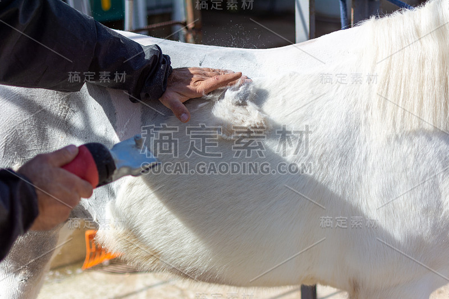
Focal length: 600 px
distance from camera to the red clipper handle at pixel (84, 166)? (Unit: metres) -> Approximately 1.040 metres
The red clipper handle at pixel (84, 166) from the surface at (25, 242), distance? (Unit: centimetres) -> Approximately 51.2 centimetres
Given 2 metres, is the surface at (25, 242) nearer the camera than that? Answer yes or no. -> Yes
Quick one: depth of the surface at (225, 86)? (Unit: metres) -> Approximately 1.340 metres
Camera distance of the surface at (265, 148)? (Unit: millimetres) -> Approximately 1304 millimetres
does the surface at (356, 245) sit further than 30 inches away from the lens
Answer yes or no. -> Yes
